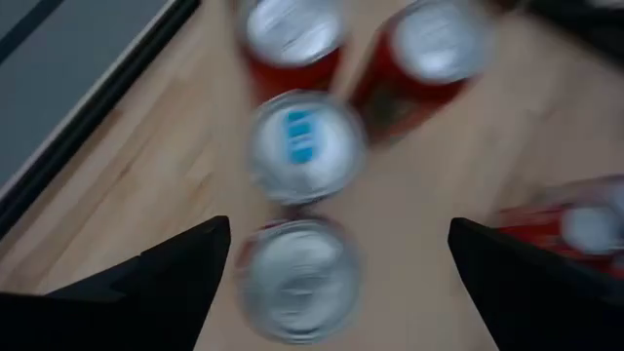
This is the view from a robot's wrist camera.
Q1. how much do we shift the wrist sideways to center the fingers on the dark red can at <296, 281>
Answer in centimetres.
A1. 1.8 centimetres left

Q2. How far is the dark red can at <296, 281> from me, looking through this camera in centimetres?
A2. 14.2 centimetres

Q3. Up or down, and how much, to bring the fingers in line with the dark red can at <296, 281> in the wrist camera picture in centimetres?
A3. 3.7 centimetres down

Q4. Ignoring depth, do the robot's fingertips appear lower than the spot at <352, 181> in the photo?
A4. yes

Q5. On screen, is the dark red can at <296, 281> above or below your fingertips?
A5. below

